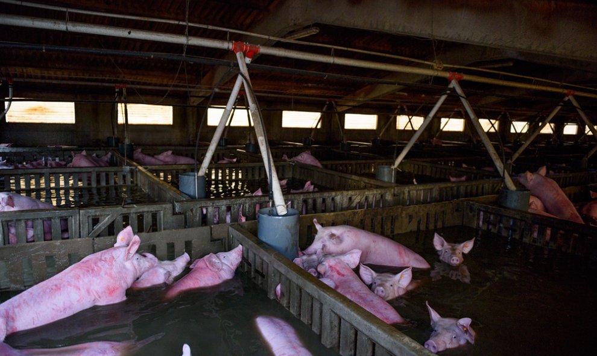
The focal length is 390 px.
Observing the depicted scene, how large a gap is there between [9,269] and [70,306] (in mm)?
762

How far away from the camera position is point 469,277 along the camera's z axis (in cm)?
384

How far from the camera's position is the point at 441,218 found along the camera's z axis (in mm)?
5492

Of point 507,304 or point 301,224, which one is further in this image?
point 301,224

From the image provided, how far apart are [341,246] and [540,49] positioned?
554 centimetres

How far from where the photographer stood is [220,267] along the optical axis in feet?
11.5

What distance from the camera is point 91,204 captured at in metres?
6.02

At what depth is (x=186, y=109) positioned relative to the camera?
15.6 metres

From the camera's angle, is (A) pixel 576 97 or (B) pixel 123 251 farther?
(A) pixel 576 97

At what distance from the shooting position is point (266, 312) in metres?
2.98

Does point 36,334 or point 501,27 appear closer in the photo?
point 36,334

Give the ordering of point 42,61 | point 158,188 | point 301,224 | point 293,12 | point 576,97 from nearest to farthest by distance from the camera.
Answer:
1. point 301,224
2. point 158,188
3. point 293,12
4. point 42,61
5. point 576,97

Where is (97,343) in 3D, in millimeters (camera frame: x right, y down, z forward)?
(-1222, 1004, 2383)

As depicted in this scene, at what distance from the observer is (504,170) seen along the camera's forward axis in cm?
559

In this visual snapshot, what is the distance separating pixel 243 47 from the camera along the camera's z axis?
4469 mm

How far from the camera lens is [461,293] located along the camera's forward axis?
11.5ft

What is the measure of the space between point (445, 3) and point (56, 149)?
915cm

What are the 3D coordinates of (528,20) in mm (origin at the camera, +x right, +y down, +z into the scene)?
(3898, -2667, 6645)

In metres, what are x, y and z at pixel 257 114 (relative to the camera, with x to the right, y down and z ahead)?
(-0.40, -0.64, 3.90)

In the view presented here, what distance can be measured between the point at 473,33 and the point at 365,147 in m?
8.37

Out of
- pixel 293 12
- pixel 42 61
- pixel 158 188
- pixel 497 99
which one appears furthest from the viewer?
pixel 497 99

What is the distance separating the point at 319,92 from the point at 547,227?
1250 cm

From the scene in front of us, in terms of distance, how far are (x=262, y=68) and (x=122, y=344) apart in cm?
301
